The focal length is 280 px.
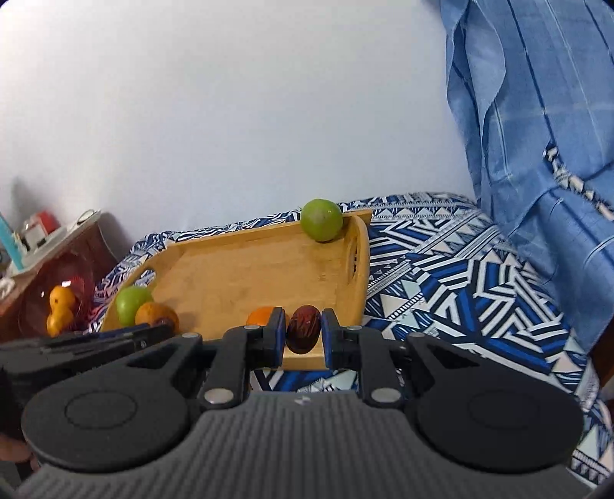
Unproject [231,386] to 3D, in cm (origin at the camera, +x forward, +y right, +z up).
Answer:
(6.0, -1.7, -3.4)

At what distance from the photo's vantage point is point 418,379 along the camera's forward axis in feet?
0.227

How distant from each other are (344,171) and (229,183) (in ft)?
0.829

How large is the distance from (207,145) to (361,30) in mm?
400

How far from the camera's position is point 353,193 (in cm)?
59.1

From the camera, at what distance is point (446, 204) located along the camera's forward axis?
44.6cm

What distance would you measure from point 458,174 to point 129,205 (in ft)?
2.712

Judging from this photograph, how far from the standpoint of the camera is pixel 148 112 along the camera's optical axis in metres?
0.544

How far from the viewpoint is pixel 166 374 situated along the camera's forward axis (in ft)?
0.200

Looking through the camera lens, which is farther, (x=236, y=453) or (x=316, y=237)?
(x=316, y=237)

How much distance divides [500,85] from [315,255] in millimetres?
386

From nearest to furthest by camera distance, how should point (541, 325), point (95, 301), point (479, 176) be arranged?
point (541, 325)
point (95, 301)
point (479, 176)

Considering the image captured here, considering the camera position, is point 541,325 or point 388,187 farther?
point 388,187

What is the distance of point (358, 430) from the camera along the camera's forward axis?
0.149ft

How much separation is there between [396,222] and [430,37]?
37.3 centimetres

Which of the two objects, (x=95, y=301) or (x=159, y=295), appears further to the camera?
(x=95, y=301)

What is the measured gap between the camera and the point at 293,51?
1.487 feet

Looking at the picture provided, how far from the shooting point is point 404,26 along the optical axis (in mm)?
394

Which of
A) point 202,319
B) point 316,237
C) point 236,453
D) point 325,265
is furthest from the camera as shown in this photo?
point 316,237

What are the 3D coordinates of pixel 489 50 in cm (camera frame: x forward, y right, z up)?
(29.4, 28.5, 29.8)

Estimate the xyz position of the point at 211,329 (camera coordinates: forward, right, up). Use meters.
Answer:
(0.294, -0.102, -0.094)

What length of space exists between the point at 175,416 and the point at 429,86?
1.938ft

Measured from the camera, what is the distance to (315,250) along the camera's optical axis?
0.386m
